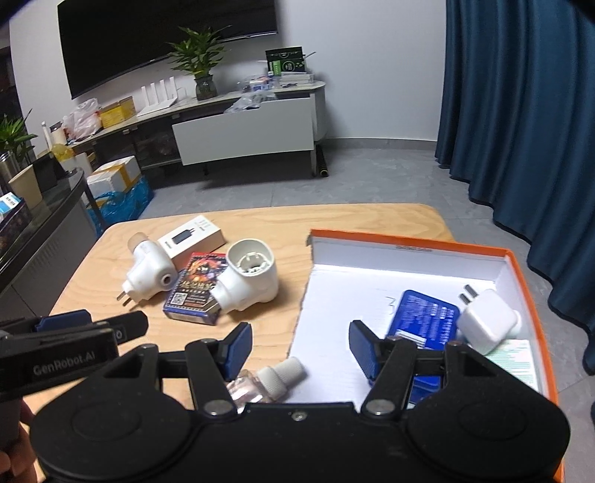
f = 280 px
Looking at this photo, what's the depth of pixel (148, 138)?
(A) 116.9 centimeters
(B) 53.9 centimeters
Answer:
A
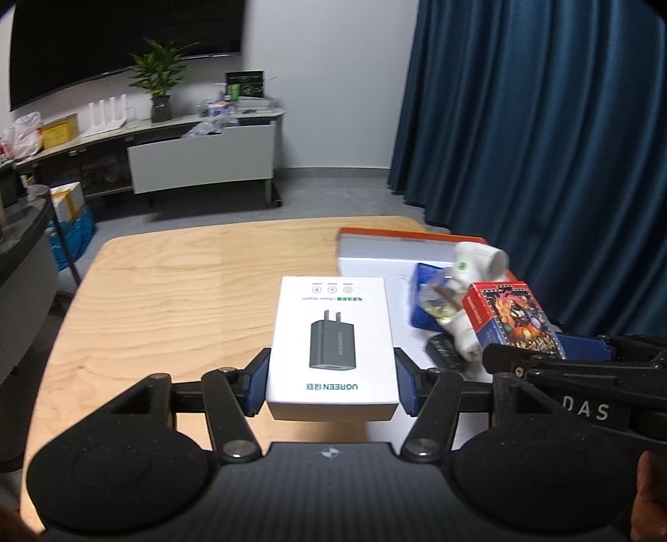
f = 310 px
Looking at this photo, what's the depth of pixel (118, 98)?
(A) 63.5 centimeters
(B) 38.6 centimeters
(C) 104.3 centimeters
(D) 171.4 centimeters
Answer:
C
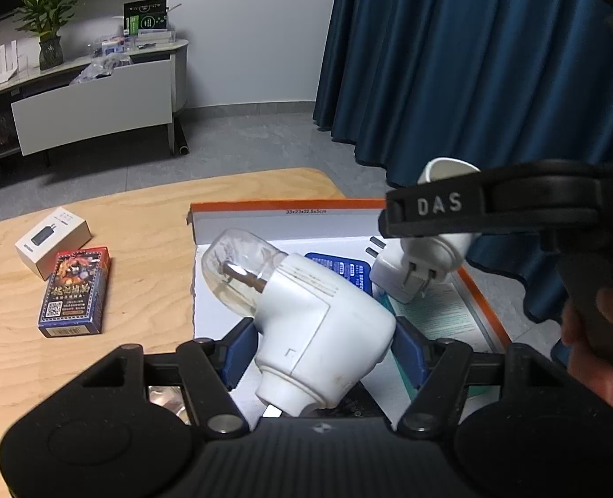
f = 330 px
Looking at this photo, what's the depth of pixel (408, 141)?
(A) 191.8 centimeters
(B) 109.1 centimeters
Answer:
B
